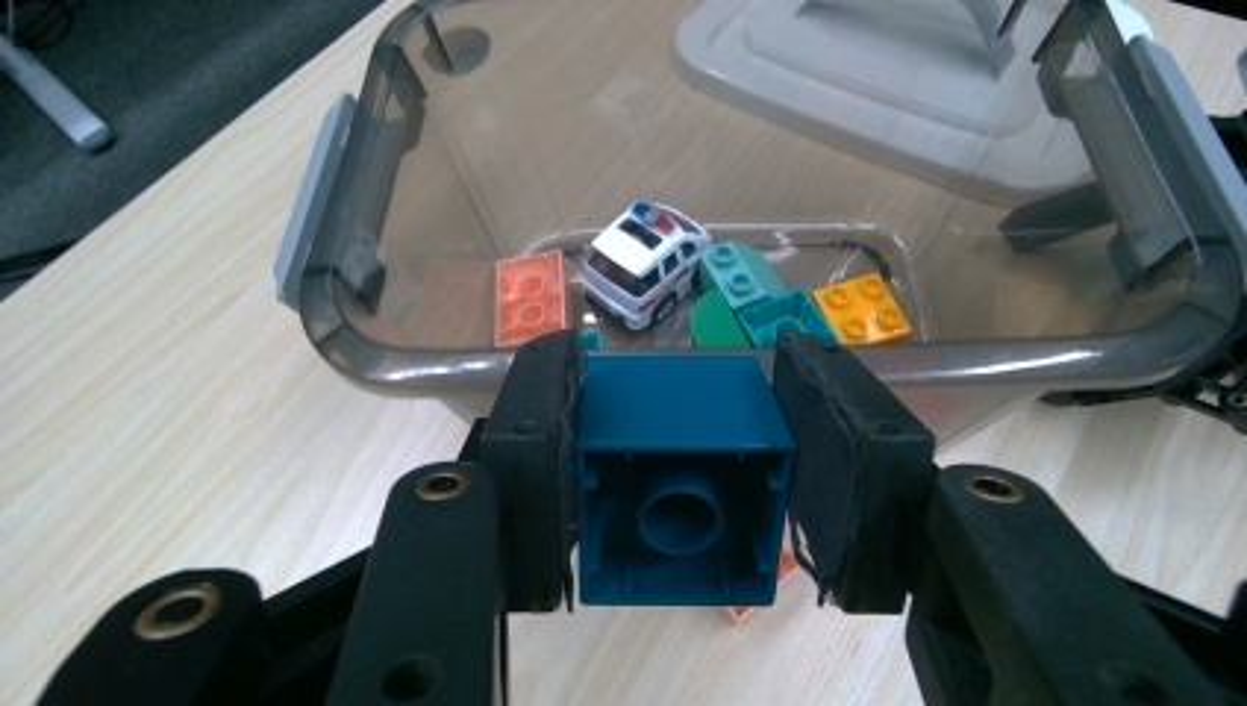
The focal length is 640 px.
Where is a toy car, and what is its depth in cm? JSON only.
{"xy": [642, 257], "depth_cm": 27.3}
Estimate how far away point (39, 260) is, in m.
1.22
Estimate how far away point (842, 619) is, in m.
0.24
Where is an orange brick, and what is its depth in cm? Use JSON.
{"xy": [860, 307], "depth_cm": 27.4}
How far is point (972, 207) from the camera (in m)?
0.32
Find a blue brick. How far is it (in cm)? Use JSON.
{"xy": [686, 448], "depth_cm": 9.1}
